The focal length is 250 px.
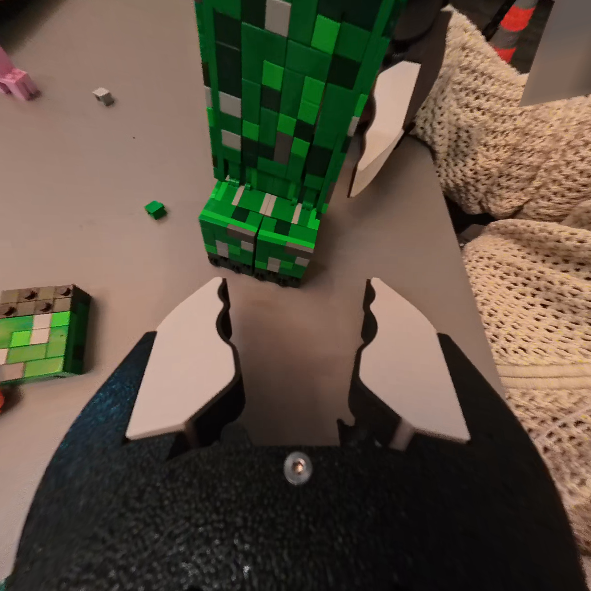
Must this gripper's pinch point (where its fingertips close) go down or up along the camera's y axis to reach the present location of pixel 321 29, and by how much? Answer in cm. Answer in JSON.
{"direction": "up", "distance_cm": 8.0}

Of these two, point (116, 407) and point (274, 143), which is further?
point (274, 143)

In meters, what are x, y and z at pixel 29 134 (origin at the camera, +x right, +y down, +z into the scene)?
(-0.205, -0.124, 0.191)

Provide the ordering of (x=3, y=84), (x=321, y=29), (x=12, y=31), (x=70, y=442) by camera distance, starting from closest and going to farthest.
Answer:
(x=70, y=442) < (x=321, y=29) < (x=3, y=84) < (x=12, y=31)

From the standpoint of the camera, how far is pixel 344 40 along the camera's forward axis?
84 mm

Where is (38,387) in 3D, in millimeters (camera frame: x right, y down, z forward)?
(-137, 49, 132)

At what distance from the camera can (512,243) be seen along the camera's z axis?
0.258 meters

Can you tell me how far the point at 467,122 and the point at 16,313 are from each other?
396 mm

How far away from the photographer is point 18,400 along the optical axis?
129 millimetres

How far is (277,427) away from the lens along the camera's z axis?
0.147 metres

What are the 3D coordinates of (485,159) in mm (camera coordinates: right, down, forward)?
(210, -151, 274)

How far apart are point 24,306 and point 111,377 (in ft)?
0.357

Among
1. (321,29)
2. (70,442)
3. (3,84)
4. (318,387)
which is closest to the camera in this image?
(70,442)

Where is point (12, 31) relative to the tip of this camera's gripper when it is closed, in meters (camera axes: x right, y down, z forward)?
(-0.263, -0.235, 0.086)

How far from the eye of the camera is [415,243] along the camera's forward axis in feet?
0.733

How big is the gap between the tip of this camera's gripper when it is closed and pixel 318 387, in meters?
0.072

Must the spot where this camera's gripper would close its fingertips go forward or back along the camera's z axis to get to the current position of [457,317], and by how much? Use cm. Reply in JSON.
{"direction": "forward", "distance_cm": 5.7}

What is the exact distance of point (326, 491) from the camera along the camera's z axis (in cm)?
4.6

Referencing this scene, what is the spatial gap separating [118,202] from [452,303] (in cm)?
27.3

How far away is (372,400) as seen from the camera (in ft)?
0.221

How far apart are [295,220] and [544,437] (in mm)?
235

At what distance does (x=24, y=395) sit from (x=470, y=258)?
0.365 metres

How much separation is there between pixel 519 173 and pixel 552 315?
6.68 inches

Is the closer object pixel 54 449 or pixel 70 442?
pixel 70 442

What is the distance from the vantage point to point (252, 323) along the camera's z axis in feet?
0.552

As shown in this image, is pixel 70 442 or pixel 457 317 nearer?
pixel 70 442

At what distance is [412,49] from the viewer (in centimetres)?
17.0
